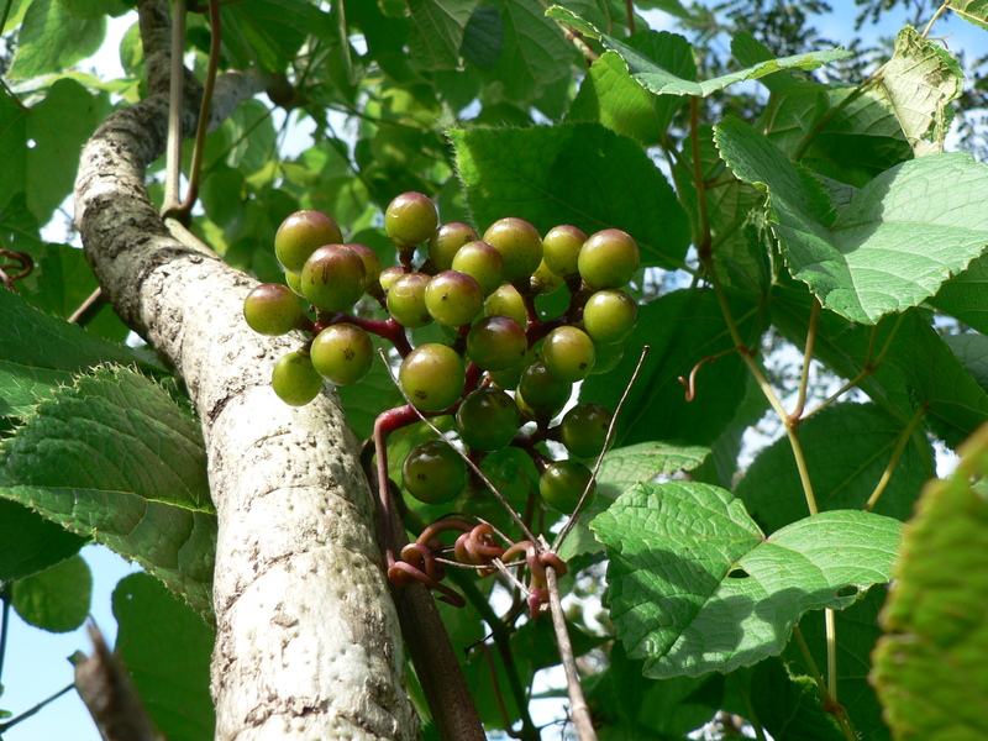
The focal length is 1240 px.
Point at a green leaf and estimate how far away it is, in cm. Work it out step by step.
Pixel: (728, 576)
Opposite edges: (609, 586), (891, 561)
Apparent span = √((891 − 609)² + (586 − 561)²) = 283 px
Real span ≈ 6.8 cm
Depth = focal length × real span ÷ apparent span = 1240 × 6.8 ÷ 283 = 29.8 cm
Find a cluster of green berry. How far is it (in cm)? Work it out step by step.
Pixel: (482, 322)
Opposite edges: (259, 285), (611, 367)
Apparent span = √((611 − 259)² + (367 − 285)²) = 361 px
Real span ≈ 8.6 cm
Depth = focal length × real span ÷ apparent span = 1240 × 8.6 ÷ 361 = 29.5 cm
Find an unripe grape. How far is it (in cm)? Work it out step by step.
Pixel: (432, 377)
Opposite edges: (430, 410), (434, 342)
Apparent span = √((434 − 430)² + (410 − 342)²) = 68 px
Real span ≈ 1.5 cm
Depth = focal length × real span ÷ apparent span = 1240 × 1.5 ÷ 68 = 27.4 cm
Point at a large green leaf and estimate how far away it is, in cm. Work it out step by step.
Pixel: (687, 85)
Opposite edges: (546, 14), (850, 56)
Apparent span = √((850 − 546)² + (56 − 14)²) = 307 px
Real span ≈ 8.5 cm
Depth = focal length × real span ÷ apparent span = 1240 × 8.5 ÷ 307 = 34.3 cm
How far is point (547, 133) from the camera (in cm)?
38.7
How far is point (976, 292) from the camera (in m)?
0.360
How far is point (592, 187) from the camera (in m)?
0.397
